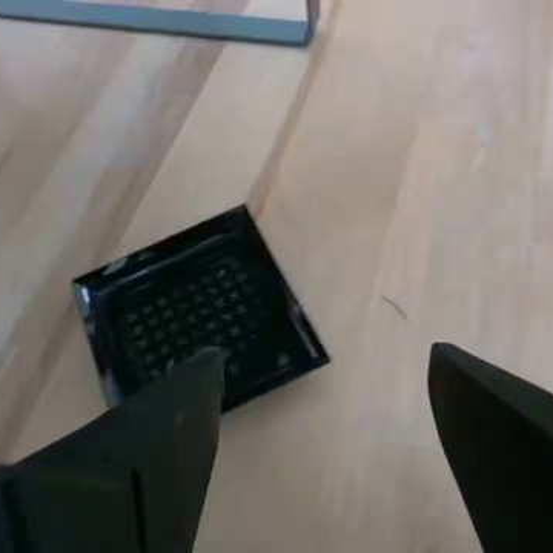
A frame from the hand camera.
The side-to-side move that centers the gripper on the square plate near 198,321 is three centimetres left.
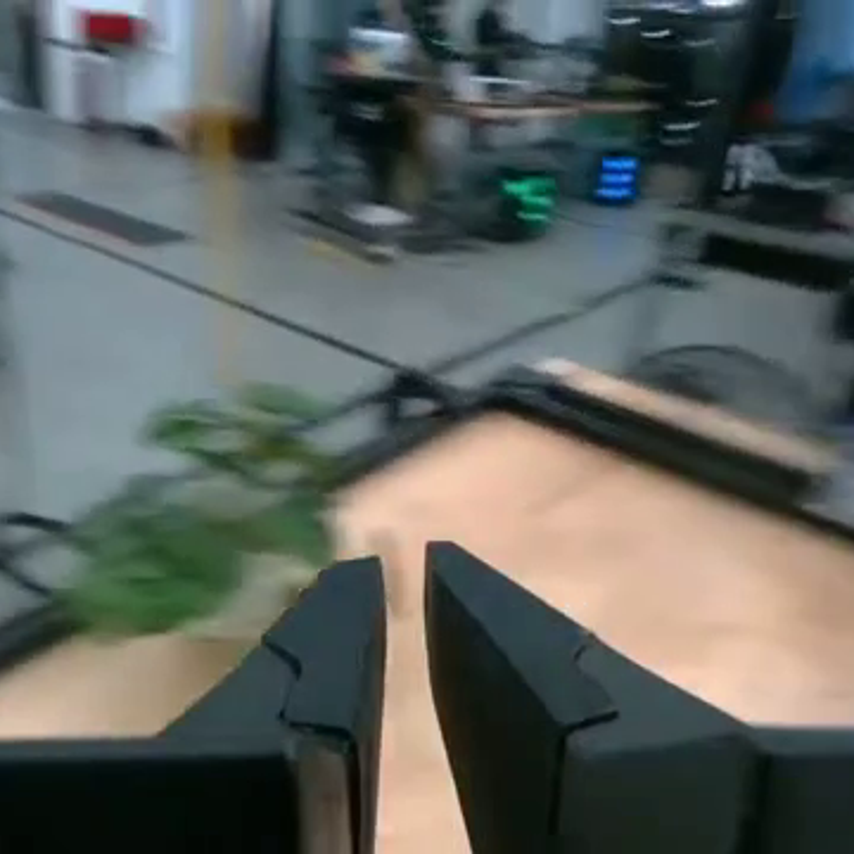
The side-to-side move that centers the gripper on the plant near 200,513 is seven centimetres left.
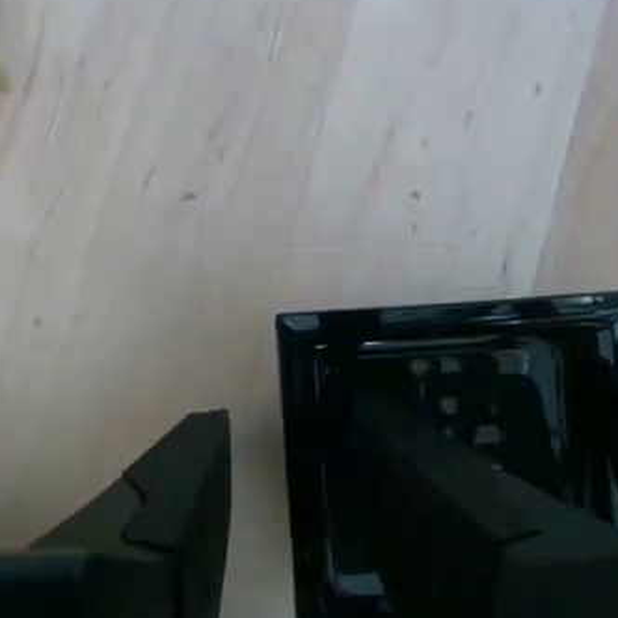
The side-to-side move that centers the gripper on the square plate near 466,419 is three centimetres right.
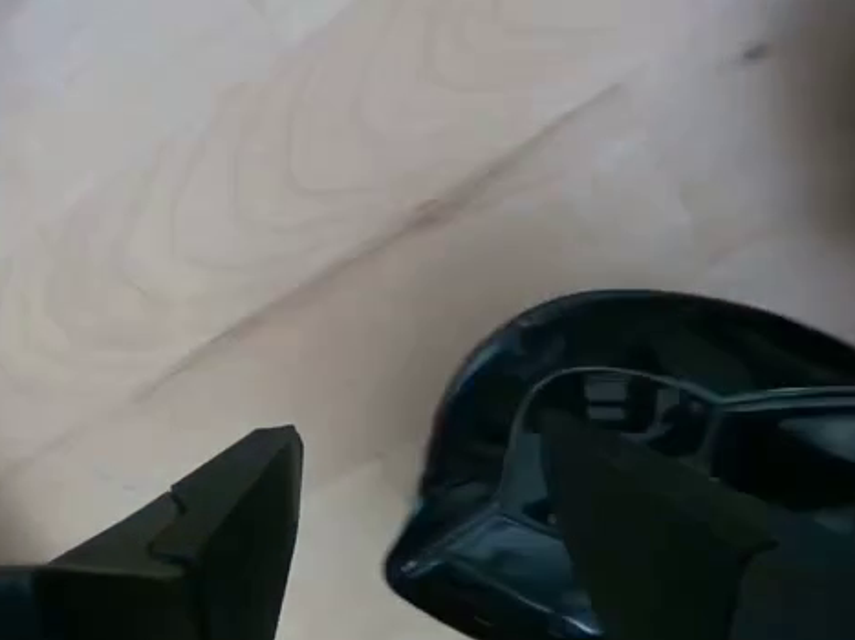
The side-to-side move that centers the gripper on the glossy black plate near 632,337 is four centimetres right.
